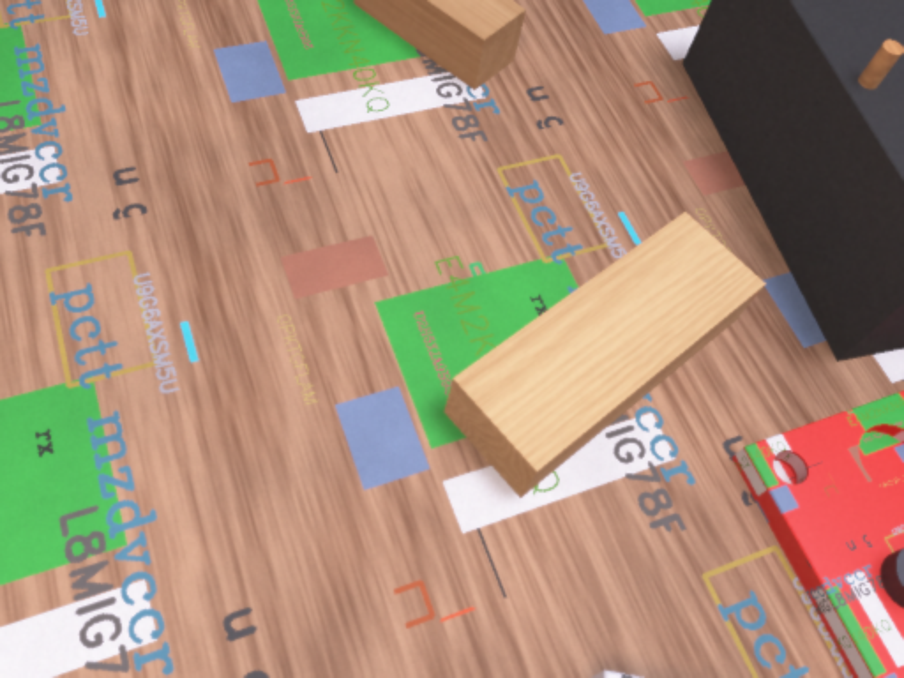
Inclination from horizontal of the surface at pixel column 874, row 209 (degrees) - 90 degrees
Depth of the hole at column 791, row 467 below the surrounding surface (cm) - 1.0 centimeters
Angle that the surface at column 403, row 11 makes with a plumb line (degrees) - 0 degrees
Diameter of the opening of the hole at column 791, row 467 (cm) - 1.3 centimeters
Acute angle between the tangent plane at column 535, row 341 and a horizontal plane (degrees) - 0 degrees
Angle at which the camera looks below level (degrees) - 60 degrees
